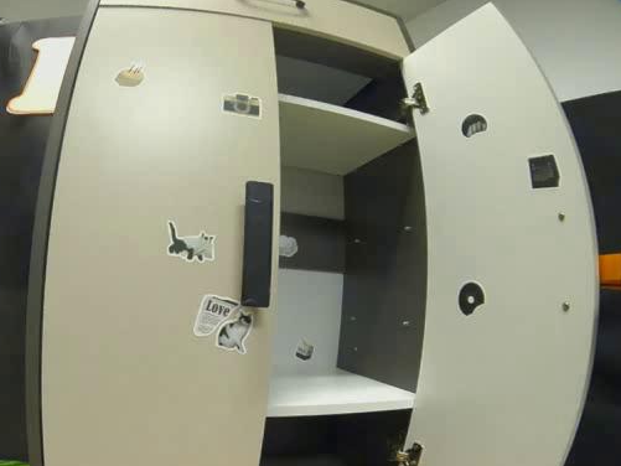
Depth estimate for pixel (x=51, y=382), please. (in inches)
11.9 in
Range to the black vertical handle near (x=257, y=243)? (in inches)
15.5 in
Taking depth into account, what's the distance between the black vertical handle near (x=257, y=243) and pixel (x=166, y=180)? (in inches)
4.8 in
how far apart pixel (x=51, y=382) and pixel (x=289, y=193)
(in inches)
22.5 in
